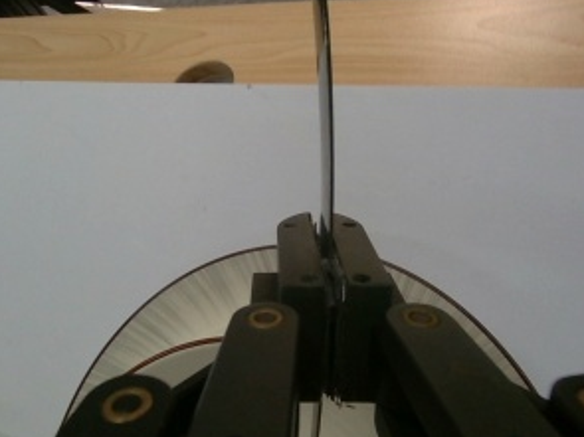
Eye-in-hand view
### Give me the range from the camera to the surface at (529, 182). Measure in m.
0.199

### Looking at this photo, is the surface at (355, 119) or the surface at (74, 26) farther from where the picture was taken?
surface at (74, 26)

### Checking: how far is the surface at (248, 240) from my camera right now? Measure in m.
0.221

